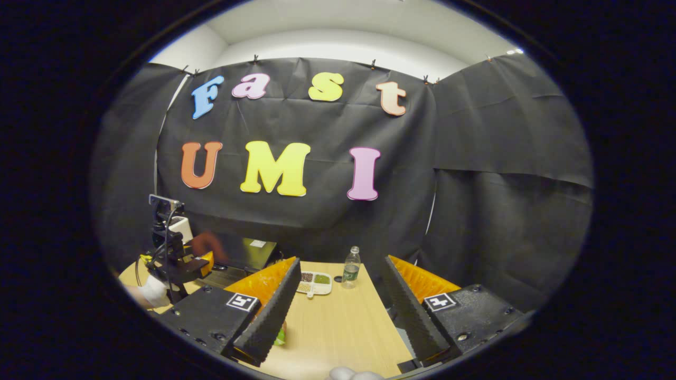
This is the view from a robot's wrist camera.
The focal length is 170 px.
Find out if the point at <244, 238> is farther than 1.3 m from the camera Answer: No
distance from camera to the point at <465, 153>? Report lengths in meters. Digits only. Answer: 0.636
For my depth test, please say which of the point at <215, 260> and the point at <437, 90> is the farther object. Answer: point at <437, 90>
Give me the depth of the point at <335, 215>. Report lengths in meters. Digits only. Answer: 0.835
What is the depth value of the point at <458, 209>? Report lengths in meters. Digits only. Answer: 0.687
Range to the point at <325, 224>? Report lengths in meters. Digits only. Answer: 0.836
